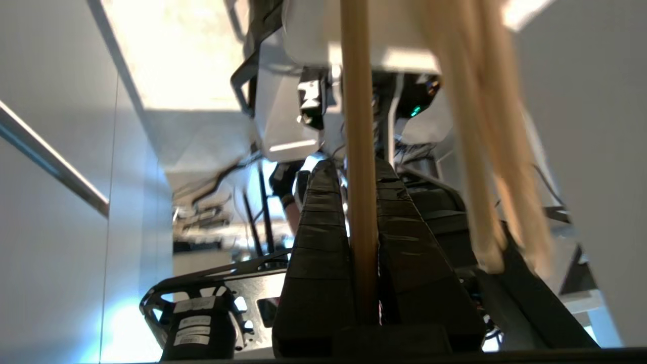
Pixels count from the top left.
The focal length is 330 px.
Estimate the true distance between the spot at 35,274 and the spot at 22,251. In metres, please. About 0.037 metres apart.
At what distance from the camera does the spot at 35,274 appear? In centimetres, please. It's 37.8 centimetres away.
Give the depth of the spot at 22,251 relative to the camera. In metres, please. Depth: 0.358 metres.
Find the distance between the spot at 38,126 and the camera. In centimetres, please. The depth is 40.4 centimetres.
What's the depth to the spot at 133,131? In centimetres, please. Roughly 81.8 centimetres from the viewpoint.
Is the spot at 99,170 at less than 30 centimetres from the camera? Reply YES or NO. NO
